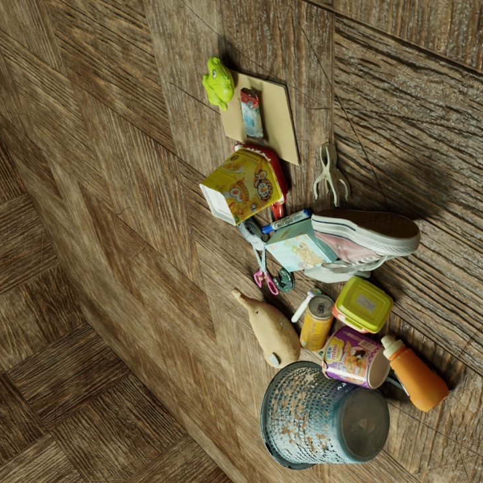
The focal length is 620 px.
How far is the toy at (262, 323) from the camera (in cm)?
145.1
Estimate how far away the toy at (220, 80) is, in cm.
107.2
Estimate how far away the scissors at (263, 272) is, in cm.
138.2
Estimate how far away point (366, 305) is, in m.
1.041
